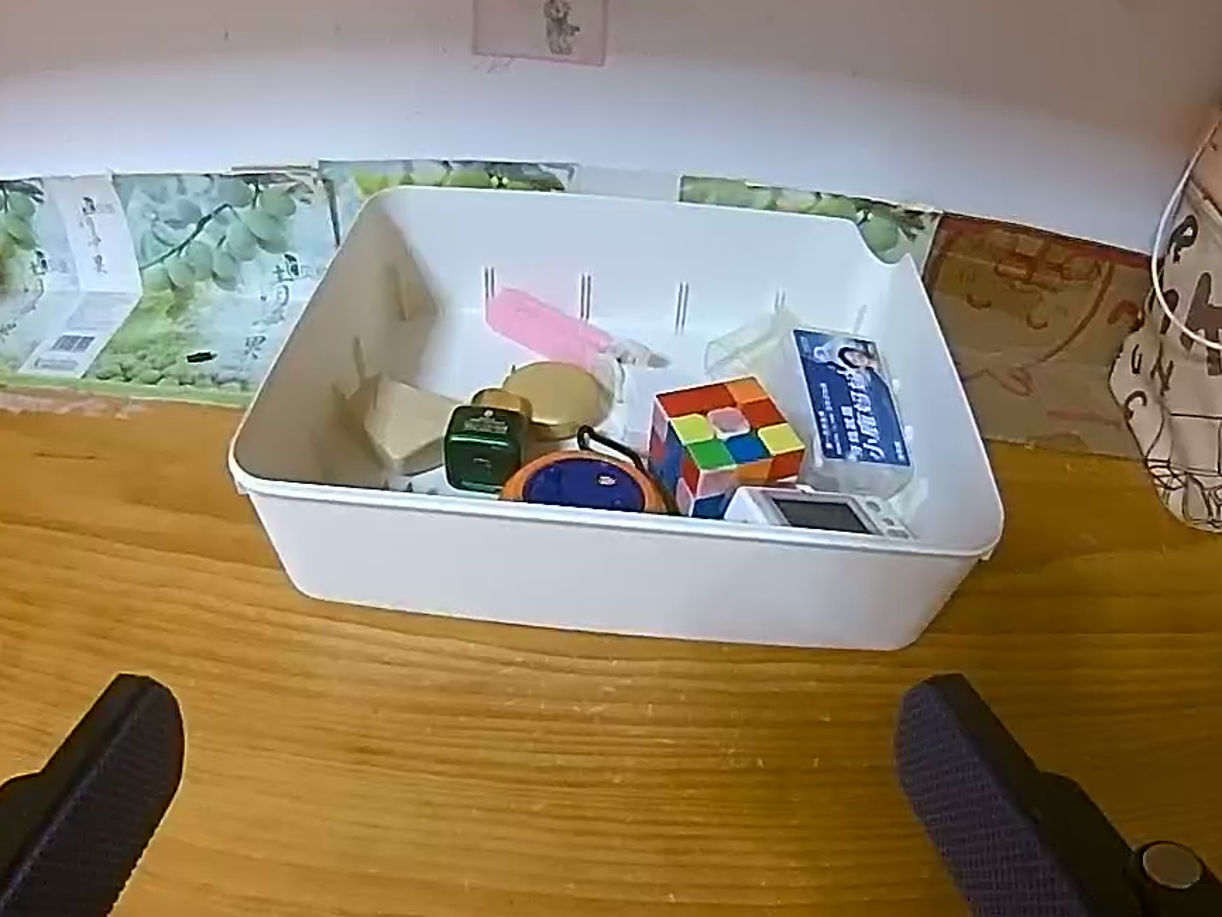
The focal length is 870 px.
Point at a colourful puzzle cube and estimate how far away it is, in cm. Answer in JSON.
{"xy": [720, 438], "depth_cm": 38.2}
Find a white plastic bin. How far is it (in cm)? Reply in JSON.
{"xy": [672, 278], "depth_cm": 50.4}
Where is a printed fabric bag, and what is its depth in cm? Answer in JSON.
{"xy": [1221, 425], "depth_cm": 36.6}
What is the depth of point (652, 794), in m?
0.315
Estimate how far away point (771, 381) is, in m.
0.439
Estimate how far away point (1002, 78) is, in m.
0.394
